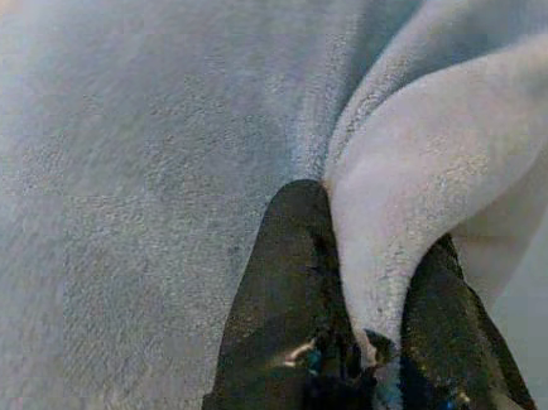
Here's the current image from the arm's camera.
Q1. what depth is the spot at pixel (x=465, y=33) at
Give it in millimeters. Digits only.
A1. 93

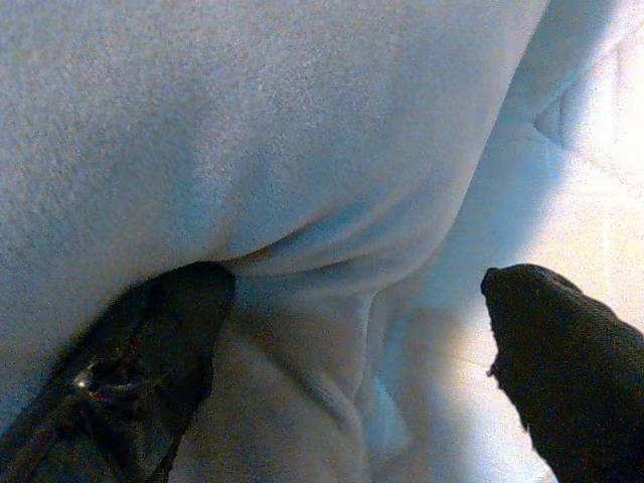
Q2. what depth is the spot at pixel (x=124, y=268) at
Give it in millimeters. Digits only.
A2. 66

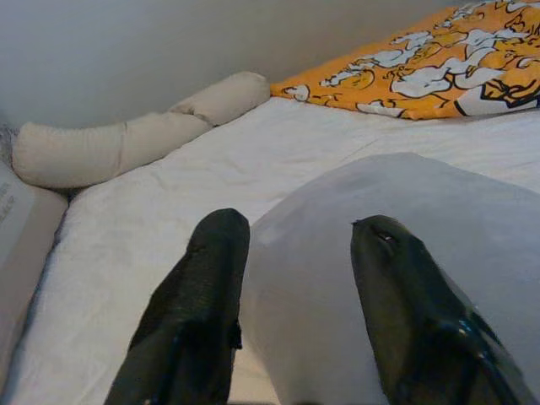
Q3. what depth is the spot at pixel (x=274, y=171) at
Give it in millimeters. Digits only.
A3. 660

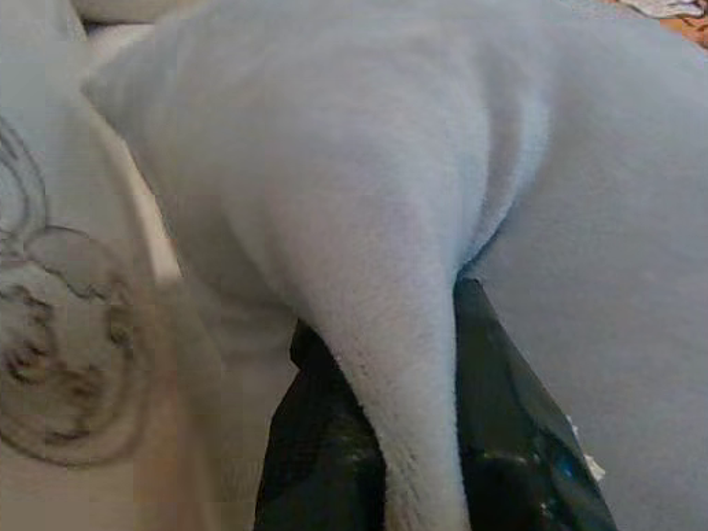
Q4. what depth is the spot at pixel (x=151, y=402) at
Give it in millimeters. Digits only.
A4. 194

